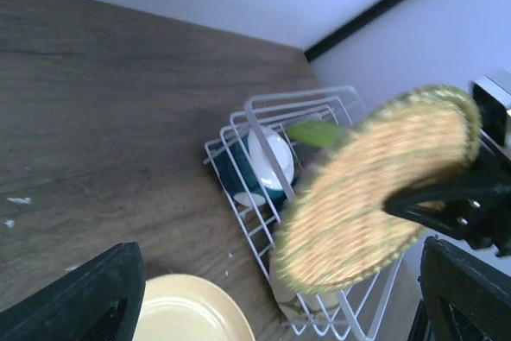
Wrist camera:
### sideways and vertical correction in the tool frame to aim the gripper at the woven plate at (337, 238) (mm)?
41 millimetres right, then 98 millimetres down

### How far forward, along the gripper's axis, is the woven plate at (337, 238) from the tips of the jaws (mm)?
121 millimetres

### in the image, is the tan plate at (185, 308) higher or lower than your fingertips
lower

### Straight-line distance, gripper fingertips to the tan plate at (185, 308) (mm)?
289 millimetres

